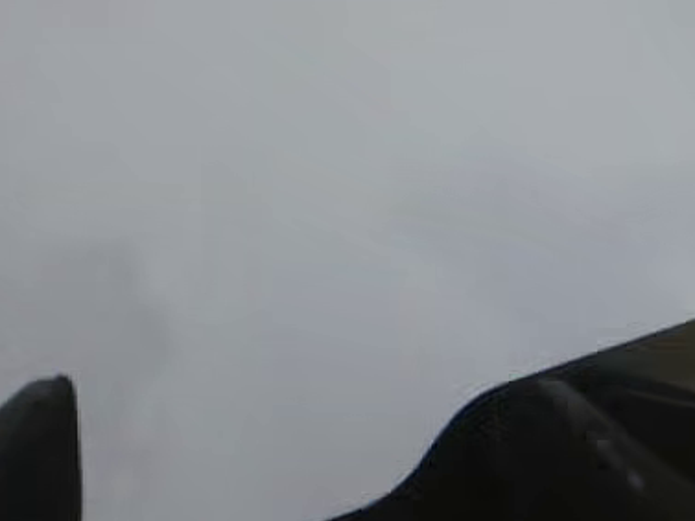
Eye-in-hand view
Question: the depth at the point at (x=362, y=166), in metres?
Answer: 0.349 m

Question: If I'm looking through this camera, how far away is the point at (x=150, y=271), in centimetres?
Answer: 33.2 cm

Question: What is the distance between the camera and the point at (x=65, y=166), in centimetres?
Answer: 33.4 cm

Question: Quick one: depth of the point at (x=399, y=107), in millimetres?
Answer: 354 mm

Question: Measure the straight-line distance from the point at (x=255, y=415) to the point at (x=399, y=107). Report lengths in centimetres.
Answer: 13.0 cm

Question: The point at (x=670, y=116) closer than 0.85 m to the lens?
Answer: yes

